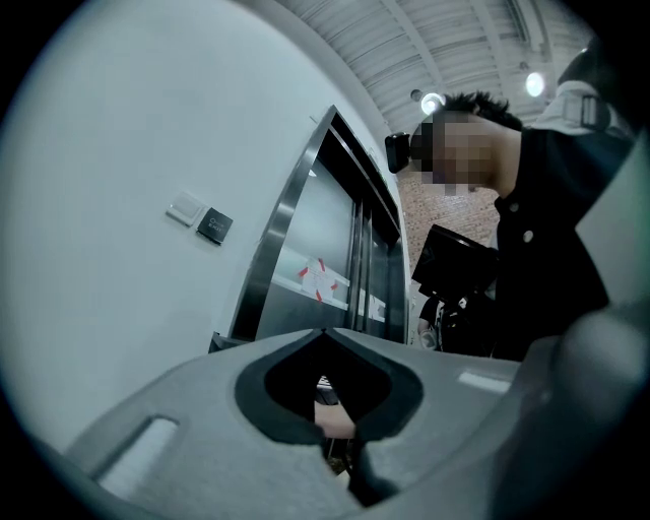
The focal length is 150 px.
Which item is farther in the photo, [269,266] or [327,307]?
[327,307]

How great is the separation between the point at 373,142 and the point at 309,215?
11.052ft

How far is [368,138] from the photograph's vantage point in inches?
109.40

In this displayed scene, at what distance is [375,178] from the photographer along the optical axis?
2061mm

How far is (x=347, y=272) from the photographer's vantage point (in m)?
1.303

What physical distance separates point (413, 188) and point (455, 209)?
124.6cm

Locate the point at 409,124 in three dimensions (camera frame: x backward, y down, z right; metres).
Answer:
(-3.095, -3.638, 2.301)

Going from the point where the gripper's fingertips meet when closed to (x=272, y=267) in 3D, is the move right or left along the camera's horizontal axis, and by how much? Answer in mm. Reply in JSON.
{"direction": "left", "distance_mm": 190}

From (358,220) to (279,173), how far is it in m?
1.069

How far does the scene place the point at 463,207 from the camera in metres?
2.272

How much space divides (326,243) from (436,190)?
10.800 ft

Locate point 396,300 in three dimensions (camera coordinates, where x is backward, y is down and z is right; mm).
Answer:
(-1936, 585, 964)

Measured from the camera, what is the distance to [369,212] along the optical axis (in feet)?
5.925

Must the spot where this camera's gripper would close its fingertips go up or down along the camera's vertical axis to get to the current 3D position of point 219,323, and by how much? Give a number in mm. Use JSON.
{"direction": "down", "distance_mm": 139}

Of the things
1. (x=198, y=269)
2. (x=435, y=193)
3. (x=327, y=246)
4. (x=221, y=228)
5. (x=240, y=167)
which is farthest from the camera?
(x=435, y=193)

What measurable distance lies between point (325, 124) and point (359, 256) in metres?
1.201

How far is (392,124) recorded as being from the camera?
319.6 centimetres

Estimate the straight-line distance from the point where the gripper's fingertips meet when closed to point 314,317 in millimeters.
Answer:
864

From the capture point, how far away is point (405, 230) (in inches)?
116.07

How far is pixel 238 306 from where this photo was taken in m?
0.413

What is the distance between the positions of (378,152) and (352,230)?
293.5 cm

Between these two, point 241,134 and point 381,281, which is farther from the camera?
point 381,281

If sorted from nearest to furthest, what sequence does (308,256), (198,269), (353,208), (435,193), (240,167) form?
(198,269) → (240,167) → (308,256) → (353,208) → (435,193)

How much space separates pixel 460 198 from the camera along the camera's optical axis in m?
2.375

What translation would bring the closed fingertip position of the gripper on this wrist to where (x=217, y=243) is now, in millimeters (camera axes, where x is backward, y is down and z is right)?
(-302, -96, -337)

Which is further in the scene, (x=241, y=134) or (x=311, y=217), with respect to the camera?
(x=311, y=217)

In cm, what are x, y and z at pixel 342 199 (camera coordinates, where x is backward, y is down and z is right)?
(-150.3, -58.8, 17.5)
